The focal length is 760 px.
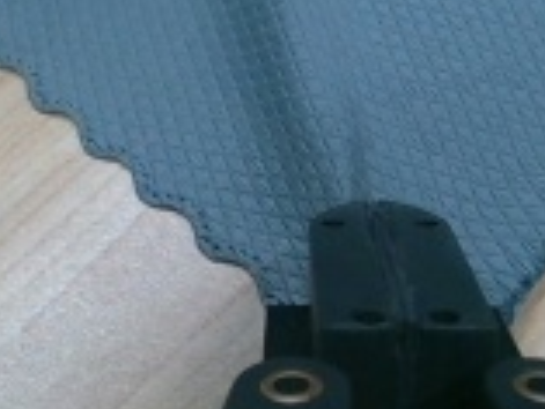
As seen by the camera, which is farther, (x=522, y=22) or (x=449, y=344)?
(x=522, y=22)

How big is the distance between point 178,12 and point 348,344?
8.5cm

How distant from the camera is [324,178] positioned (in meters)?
0.123

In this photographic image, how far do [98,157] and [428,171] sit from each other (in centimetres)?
5.5

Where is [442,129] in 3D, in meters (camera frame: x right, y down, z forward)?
(0.029, -0.012, 0.126)

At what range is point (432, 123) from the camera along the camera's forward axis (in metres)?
0.126

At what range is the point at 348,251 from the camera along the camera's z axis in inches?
3.49

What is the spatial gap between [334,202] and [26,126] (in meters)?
0.055

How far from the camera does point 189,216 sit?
0.398 ft

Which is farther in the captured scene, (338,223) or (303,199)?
(303,199)

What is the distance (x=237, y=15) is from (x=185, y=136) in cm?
2.6

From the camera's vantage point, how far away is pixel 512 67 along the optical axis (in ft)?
0.426

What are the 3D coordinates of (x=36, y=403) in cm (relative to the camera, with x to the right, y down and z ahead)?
(-3.4, 2.9, 11.0)

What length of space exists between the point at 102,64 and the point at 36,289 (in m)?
0.042

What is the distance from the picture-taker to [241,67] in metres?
0.133

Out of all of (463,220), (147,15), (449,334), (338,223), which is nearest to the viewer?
(449,334)

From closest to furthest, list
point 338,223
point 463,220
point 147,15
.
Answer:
point 338,223, point 463,220, point 147,15

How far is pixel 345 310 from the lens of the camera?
7.7 cm

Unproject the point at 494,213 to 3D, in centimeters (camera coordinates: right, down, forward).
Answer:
(3.5, 0.1, 11.8)

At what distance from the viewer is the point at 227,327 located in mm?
113

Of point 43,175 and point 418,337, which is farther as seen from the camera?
point 43,175

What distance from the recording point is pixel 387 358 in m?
0.075
